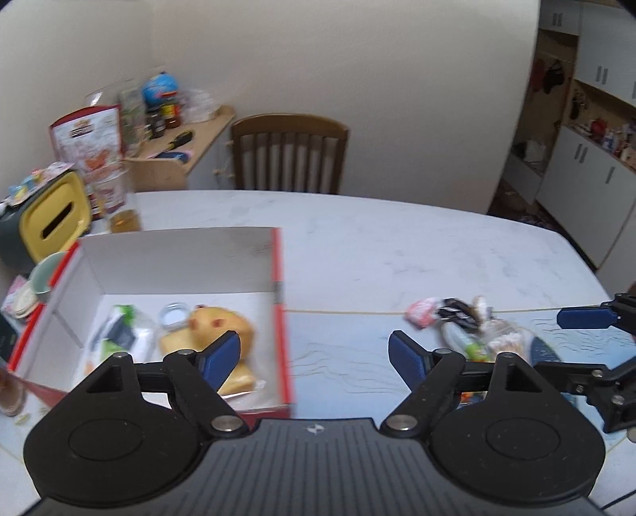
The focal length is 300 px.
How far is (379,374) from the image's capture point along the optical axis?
1.062 ft

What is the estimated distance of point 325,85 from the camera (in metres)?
1.00

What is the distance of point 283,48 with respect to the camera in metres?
0.89

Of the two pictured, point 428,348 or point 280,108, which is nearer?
point 428,348

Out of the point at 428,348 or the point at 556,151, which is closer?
the point at 428,348

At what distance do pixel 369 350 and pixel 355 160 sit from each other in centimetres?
103.3

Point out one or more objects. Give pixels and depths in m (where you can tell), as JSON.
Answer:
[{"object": "mug", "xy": [44, 274]}, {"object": "yellow tissue box", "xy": [56, 218]}, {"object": "side cabinet", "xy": [157, 174], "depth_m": 0.588}, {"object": "green-and-white packet", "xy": [119, 330], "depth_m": 0.277}, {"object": "yellow plush toy", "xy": [217, 330]}, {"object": "wooden chair", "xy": [288, 153], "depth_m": 1.141}]

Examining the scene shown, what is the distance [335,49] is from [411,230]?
0.83 meters

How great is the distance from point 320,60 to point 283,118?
0.28m

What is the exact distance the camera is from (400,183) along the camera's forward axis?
1295 millimetres

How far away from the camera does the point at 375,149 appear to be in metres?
1.19

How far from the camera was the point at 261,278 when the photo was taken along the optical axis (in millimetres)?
385

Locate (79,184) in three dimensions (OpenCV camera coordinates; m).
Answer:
(-0.441, -0.151, 0.416)

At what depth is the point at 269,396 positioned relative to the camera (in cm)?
29.2

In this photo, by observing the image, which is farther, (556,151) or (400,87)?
(556,151)

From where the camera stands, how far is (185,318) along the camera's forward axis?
0.35m

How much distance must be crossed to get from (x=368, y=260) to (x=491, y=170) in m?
1.19

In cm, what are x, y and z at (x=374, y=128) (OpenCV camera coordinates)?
(24.7, -56.2, 112.1)
